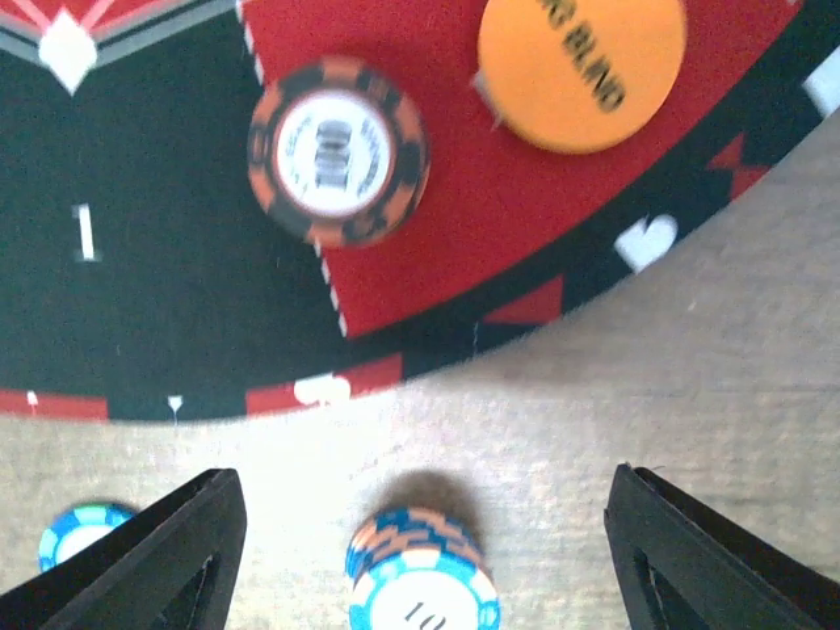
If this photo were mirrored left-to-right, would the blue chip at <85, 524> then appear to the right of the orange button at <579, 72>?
Yes

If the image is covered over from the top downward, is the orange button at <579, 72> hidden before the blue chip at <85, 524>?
Yes

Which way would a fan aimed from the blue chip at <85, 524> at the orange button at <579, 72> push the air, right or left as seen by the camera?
Right

